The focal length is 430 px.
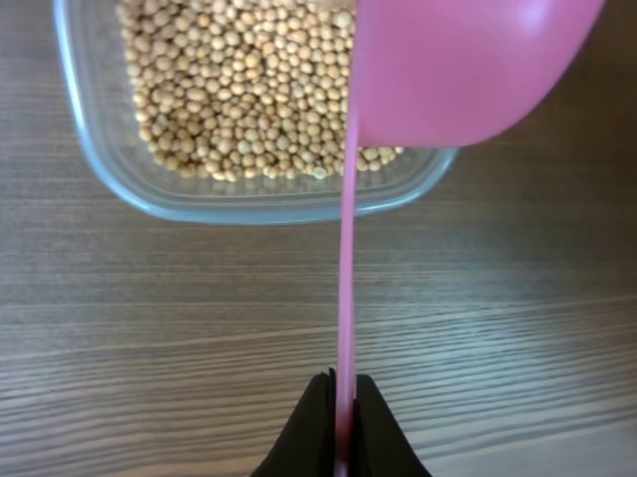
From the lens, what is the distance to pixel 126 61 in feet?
0.613

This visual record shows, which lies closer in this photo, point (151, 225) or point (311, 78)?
point (311, 78)

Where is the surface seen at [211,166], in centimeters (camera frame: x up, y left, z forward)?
(3.4, 5.0, 20.6)

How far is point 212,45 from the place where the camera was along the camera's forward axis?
0.204 metres

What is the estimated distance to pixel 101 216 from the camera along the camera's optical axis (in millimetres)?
251

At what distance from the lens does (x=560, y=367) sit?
350 millimetres

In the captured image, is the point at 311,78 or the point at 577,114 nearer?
the point at 311,78

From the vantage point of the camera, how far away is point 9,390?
0.278 meters

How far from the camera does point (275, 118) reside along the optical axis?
217mm

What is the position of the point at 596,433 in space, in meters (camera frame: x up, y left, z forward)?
(-0.183, -0.261, 0.385)

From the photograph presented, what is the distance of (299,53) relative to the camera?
213 millimetres

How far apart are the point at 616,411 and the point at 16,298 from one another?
48.4 centimetres

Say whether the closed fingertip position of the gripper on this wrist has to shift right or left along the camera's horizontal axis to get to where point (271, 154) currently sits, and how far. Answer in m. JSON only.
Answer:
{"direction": "left", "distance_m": 0.028}

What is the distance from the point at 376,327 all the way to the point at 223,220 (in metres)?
0.160

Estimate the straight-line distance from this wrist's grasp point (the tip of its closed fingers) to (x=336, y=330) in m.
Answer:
0.209

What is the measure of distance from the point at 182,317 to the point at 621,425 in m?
0.409

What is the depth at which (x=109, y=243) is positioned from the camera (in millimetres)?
257

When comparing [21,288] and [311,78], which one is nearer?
[311,78]

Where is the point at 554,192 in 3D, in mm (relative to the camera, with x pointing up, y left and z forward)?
(32, -166, 292)

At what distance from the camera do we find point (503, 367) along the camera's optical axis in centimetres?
33.9

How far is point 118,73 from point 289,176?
0.085 meters

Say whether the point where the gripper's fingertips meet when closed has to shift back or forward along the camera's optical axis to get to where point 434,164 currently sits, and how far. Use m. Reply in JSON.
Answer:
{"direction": "forward", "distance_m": 0.103}

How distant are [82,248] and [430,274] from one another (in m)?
0.220

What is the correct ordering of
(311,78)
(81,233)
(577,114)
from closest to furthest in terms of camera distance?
1. (311,78)
2. (81,233)
3. (577,114)

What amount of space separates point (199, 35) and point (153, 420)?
9.83 inches

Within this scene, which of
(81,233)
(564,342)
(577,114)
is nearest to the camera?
(81,233)

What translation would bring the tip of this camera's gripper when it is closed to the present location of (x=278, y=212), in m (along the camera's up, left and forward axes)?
(0.046, 0.023, 0.097)
